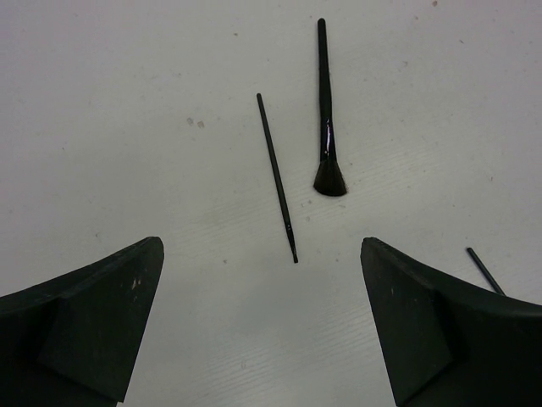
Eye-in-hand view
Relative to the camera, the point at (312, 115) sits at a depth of 12.4 in.
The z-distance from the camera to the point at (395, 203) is 11.9 in.
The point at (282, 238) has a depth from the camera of 11.9 in.
